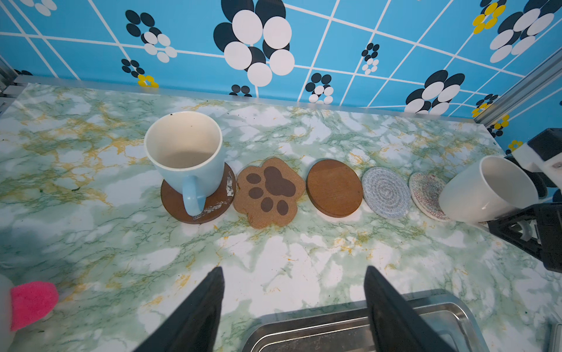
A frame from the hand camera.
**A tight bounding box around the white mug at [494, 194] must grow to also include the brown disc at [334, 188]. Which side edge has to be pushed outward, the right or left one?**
Left.

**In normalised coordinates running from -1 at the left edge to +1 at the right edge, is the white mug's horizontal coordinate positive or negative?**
Positive.

